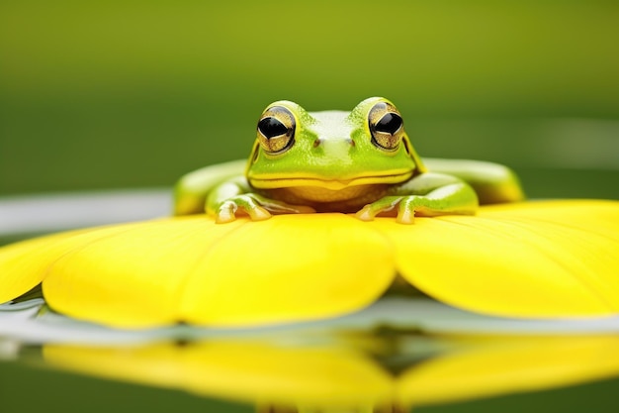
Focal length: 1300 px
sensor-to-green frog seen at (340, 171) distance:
15.2 cm
